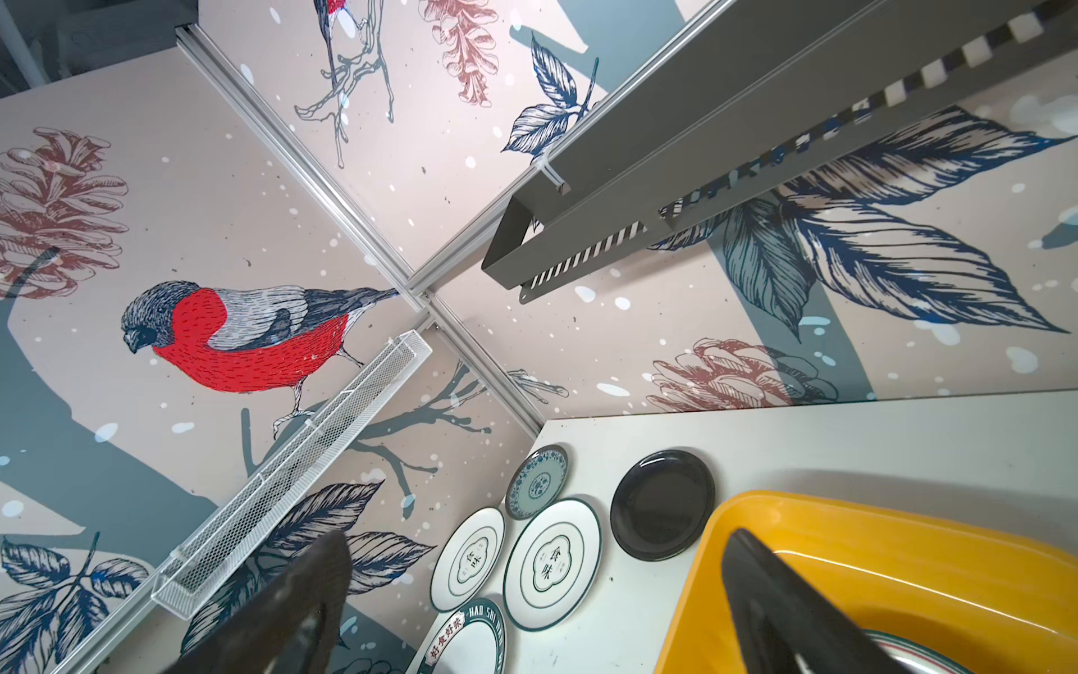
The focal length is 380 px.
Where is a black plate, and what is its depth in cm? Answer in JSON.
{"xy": [664, 497], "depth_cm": 52.1}
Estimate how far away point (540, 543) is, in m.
0.62
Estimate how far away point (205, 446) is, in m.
0.57
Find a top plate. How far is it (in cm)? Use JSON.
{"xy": [537, 483], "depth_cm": 73.2}
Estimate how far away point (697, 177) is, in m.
0.24
